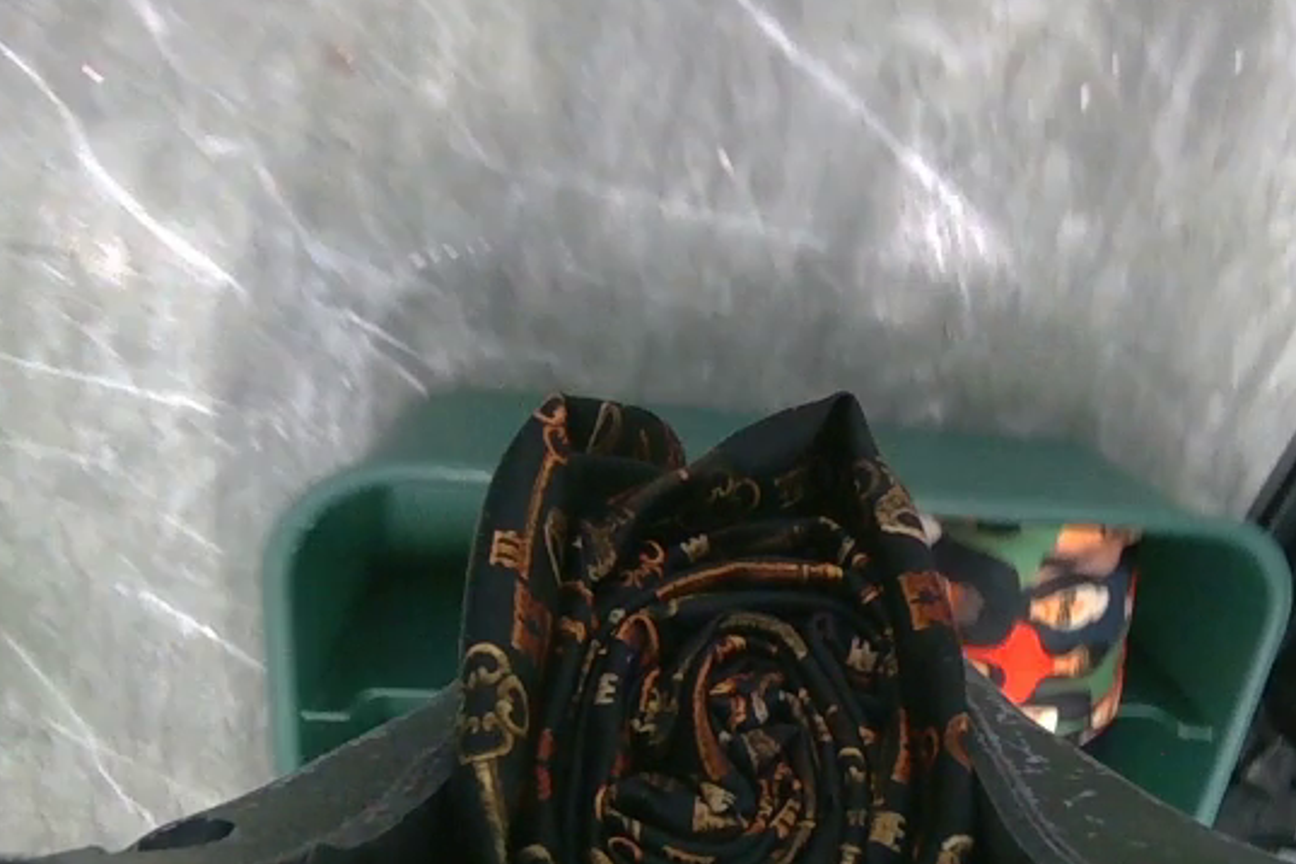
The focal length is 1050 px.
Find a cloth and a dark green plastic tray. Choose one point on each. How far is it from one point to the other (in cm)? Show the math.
Cloth: pixel (713, 800), depth ≈ 10.0 cm
Dark green plastic tray: pixel (336, 609), depth ≈ 24.8 cm
Difference across the image ≈ 10.1 cm
Depth difference = 24.8 − 10.0 = 14.8 cm
Total distance = √(difference across the image² + depth difference²) = √(10.1² + 14.8²) = 17.9 cm
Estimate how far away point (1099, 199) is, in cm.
29.3
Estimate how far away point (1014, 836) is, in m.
0.078
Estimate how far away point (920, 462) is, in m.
0.265
